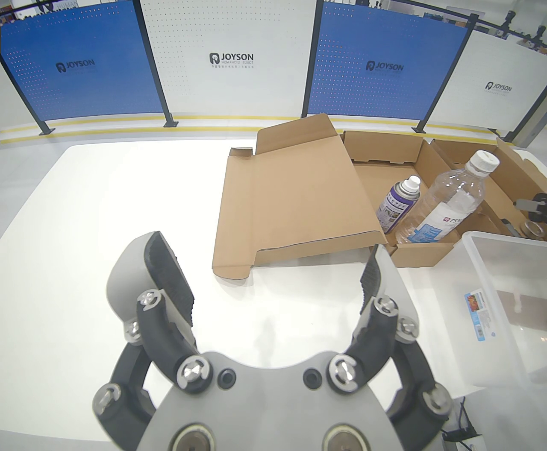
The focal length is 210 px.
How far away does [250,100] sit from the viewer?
2.062 meters

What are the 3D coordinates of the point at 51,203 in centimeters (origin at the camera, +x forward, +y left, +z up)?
(40.1, 45.5, 6.5)

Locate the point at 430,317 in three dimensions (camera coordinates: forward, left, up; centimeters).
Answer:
(29.6, -24.5, -12.6)

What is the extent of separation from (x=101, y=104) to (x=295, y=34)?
79.67 inches

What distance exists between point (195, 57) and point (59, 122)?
5.864 ft

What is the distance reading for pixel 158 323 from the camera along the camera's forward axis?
75mm

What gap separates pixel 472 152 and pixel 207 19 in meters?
2.104

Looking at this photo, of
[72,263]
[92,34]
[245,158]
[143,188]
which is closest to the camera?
[72,263]

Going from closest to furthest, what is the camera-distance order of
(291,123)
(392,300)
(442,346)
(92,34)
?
(392,300) → (442,346) → (291,123) → (92,34)

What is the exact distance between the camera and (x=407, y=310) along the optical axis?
0.084m

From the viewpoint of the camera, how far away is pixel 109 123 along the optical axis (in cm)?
213.3

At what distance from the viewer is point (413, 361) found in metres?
0.072

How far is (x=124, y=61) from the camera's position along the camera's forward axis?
1713mm

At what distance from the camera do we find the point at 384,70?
6.081ft

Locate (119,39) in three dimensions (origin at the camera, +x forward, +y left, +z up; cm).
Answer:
(157.4, 126.8, 165.5)

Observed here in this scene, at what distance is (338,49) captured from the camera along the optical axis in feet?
5.672

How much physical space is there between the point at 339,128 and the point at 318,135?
82.58 inches

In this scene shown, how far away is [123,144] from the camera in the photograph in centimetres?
52.3

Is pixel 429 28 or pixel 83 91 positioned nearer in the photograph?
pixel 429 28

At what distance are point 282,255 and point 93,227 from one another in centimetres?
35.8

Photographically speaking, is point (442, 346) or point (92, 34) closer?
point (442, 346)

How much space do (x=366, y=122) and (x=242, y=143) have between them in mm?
2377

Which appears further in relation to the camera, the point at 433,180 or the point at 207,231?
the point at 433,180
